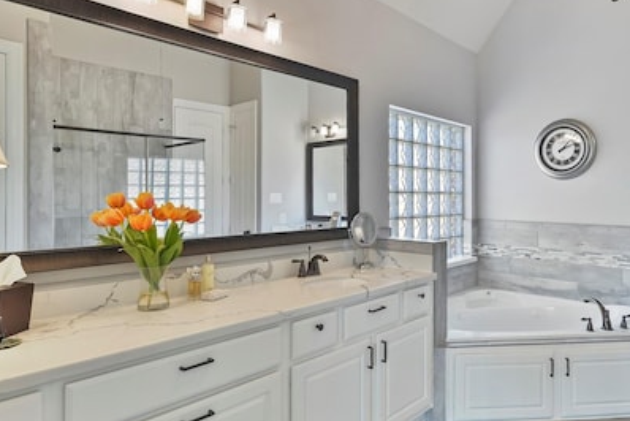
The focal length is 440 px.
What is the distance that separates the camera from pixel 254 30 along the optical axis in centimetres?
248

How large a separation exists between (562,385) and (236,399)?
2048mm

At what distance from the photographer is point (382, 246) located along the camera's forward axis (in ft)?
9.46

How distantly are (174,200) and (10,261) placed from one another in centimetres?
72

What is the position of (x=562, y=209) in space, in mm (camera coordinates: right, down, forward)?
(2189, -6, 3659)

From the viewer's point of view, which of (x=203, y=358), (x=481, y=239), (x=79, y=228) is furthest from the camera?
(x=481, y=239)

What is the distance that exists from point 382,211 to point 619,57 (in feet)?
7.72

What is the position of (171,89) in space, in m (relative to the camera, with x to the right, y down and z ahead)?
(-0.66, -0.58, 2.20)

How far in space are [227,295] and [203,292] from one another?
0.35ft

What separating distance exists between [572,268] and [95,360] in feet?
11.7

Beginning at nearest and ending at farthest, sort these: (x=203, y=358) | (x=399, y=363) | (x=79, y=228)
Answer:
(x=203, y=358) < (x=79, y=228) < (x=399, y=363)

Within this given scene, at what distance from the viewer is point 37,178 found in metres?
1.83

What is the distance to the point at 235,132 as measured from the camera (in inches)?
94.6

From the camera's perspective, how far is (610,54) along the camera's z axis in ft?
10.9

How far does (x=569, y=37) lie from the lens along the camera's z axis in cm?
354

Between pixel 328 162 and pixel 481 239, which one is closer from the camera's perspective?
pixel 328 162

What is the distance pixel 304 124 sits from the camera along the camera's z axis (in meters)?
2.75

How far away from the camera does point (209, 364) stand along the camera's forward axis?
1.66 m

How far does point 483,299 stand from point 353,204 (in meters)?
1.71

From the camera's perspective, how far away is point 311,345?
199 cm

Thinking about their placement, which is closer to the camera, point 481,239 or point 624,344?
point 624,344

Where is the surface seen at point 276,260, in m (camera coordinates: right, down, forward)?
(-0.20, 0.28, 2.60)

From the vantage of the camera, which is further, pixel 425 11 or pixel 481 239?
pixel 481 239
